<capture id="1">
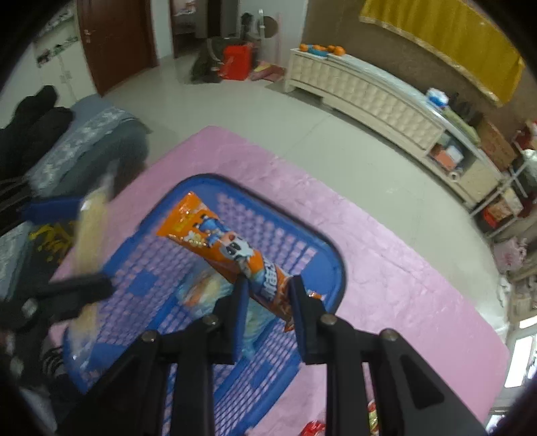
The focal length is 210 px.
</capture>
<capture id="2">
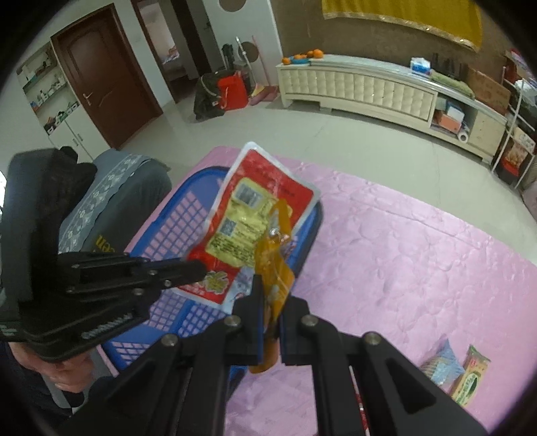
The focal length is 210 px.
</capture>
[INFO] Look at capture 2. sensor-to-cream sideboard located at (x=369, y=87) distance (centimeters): 95.0
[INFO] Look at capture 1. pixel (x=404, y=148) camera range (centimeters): 107.0
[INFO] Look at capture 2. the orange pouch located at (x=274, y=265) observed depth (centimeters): 9.2
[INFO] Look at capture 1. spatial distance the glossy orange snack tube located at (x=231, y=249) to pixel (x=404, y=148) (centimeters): 143.3
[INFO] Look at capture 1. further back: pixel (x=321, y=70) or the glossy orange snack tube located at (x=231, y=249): pixel (x=321, y=70)
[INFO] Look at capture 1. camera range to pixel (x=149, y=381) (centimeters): 4.2
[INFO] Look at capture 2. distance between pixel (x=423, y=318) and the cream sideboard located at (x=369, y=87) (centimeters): 132.2
